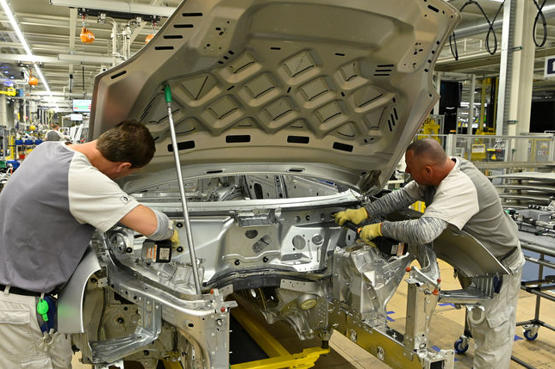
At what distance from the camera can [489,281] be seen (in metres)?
2.67

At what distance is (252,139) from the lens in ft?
8.23

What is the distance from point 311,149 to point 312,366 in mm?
1483

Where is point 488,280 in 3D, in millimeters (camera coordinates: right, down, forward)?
(1181, 542, 2680)

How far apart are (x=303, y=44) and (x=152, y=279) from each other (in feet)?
4.04

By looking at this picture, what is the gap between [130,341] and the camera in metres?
2.06

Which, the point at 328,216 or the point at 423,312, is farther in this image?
the point at 328,216

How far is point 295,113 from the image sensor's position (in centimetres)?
241

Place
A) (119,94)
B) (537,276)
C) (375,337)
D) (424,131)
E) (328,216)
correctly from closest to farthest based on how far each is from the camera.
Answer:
(119,94)
(375,337)
(328,216)
(537,276)
(424,131)

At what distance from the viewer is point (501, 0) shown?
8.60 meters

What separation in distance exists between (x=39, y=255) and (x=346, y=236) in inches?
68.7

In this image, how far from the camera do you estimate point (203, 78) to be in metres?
2.11

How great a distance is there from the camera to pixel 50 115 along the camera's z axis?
32.2 metres

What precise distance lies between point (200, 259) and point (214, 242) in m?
0.25

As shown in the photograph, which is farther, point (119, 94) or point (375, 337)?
point (375, 337)

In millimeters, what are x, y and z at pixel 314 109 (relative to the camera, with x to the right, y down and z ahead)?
(192, -386, 2411)

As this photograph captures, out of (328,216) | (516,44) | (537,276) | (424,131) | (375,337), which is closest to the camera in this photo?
(375,337)

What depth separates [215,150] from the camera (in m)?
2.48

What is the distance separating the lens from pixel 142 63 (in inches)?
73.4

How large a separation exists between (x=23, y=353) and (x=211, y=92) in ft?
4.47

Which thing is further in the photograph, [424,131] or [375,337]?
[424,131]

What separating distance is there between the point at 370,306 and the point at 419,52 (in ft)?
4.25

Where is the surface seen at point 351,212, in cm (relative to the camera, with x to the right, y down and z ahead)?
(43, 17, 278)
